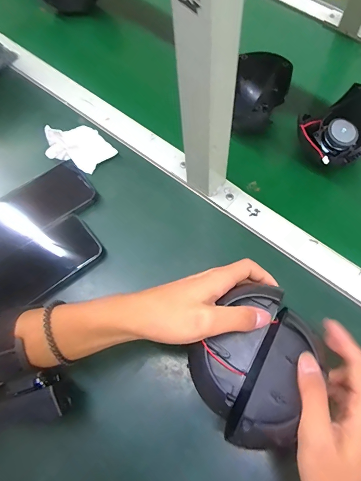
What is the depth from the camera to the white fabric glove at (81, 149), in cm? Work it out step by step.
Edge pixels: (45, 126), (116, 155)
Actual span across the view ≈ 10.7 cm
Apparent span = sqrt((116 - 45)^2 + (155 - 126)^2) = 77 px
Focal length ≈ 330 px
Depth = focal length * actual span / apparent span = 330 * 10.7 / 77 = 45.9 cm
